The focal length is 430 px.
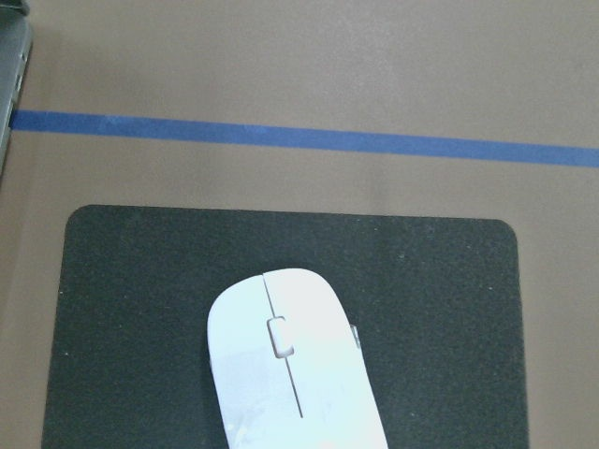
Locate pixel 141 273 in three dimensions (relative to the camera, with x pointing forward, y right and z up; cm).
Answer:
(19.2, -7.0, -2.1)

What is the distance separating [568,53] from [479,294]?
141 mm

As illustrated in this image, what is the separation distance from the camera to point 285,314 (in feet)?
0.58

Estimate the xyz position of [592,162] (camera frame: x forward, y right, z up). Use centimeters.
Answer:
(22.1, 15.0, 3.3)

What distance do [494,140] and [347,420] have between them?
15.1 centimetres

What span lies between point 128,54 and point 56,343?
0.14 m

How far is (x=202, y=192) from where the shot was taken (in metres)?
0.20

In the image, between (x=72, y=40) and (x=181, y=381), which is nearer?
(x=181, y=381)

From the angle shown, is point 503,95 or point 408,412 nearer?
point 408,412

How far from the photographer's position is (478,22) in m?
0.23

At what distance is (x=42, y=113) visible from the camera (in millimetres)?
200

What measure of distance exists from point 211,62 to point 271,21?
38 millimetres

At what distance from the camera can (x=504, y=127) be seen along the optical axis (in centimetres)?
22.0

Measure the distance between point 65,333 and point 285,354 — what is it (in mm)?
95

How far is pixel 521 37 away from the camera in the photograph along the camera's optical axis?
0.756ft

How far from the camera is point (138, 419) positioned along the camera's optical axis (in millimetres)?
181

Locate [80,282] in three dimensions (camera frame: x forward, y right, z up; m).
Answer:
(0.189, -0.095, -0.024)

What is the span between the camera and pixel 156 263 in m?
0.19

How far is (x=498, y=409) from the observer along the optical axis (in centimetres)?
19.5

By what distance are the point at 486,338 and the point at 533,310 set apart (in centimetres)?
2.8
